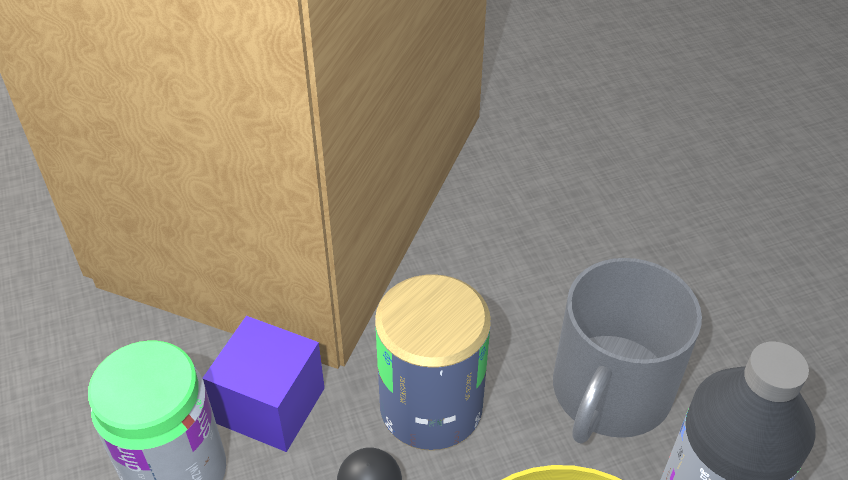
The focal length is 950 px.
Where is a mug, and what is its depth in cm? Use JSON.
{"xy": [628, 327], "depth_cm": 71.3}
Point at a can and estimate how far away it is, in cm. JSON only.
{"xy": [432, 360], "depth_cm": 58.2}
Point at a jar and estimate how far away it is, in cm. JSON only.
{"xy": [155, 415], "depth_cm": 55.1}
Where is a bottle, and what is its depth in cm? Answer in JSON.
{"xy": [747, 421], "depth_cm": 51.4}
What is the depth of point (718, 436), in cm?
52.5
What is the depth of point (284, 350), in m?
0.649
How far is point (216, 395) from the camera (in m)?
0.643
